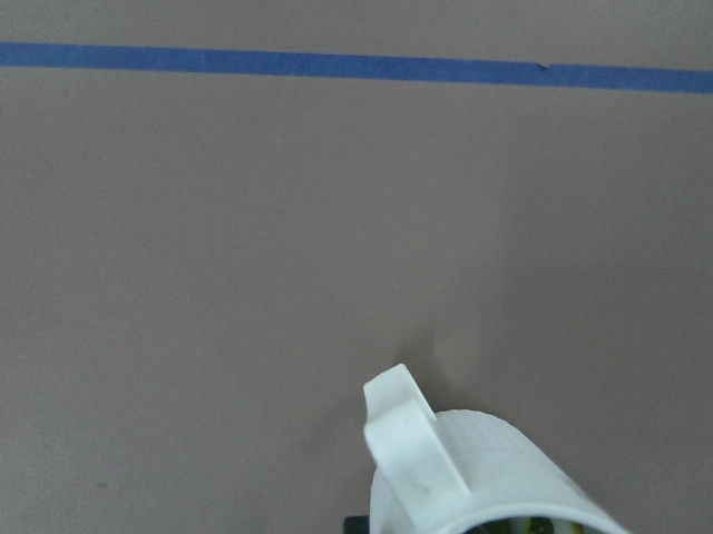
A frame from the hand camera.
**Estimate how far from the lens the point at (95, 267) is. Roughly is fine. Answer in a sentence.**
The depth of the point at (95, 267) is 221 mm.

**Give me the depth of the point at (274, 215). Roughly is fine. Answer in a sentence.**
Along the camera's viewing axis, the point at (274, 215) is 222 mm out.

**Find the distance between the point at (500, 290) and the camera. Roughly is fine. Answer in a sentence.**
The point at (500, 290) lies at roughly 225 mm from the camera.

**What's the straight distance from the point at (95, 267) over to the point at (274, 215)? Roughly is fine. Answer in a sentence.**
The direct distance between the point at (95, 267) and the point at (274, 215) works out to 80 mm.

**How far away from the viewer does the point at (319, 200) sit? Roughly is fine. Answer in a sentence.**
From where the picture was taken, the point at (319, 200) is about 222 mm away.

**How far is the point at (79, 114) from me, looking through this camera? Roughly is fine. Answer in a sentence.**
In this image, the depth of the point at (79, 114) is roughly 219 mm.

